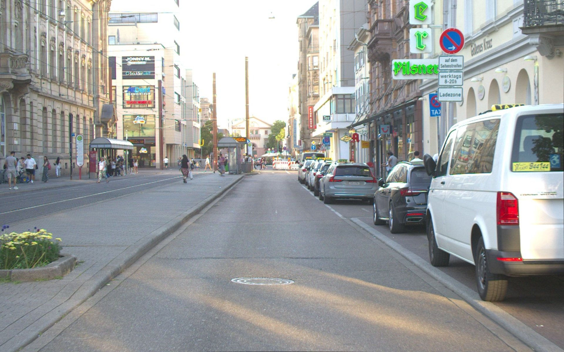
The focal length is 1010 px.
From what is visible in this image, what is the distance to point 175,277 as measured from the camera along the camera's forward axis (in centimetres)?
1230

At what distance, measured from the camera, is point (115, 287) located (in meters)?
11.4

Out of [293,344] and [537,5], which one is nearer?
[293,344]

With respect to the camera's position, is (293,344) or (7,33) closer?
(293,344)

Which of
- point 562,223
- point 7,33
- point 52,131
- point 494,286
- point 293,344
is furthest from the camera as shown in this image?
point 52,131

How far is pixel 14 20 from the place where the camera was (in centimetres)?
6348

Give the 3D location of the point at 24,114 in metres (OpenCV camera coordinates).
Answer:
(-16.37, -3.71, 64.48)

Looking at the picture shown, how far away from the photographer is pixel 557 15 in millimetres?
25564

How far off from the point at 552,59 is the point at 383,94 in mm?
40504

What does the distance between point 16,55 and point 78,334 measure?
5418 centimetres

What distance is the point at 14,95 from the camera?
209 ft

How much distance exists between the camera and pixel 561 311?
9.47m

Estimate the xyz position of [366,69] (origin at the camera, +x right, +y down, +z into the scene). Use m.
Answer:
(6.66, -7.98, 78.06)

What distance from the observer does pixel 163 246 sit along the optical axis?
53.4ft

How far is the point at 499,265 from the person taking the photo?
9504mm

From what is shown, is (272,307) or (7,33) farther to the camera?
(7,33)

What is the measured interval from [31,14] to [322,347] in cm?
6347

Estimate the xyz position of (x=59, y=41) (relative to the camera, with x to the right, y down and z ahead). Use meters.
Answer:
(-17.43, -10.28, 79.58)

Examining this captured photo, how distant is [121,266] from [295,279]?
2.23 m

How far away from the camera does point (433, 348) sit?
773cm

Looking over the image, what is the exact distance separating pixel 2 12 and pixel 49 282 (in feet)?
172

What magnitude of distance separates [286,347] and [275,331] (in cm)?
77

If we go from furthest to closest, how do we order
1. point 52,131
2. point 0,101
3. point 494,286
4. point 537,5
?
point 52,131 → point 0,101 → point 537,5 → point 494,286
